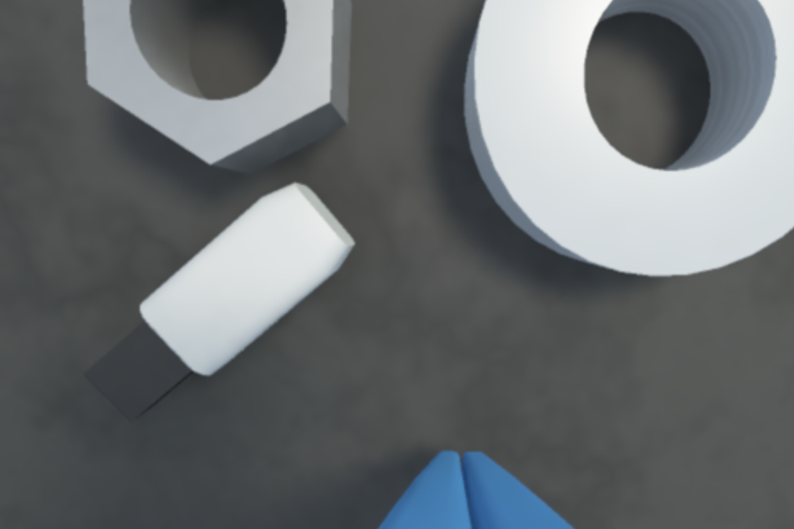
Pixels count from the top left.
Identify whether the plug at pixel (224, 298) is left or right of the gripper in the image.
Left
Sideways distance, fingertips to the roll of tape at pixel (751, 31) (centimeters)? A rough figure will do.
Right 5 cm
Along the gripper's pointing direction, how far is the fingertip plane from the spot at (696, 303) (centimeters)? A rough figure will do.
~1 cm
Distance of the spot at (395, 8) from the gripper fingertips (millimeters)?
~96 mm
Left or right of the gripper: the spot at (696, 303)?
Right
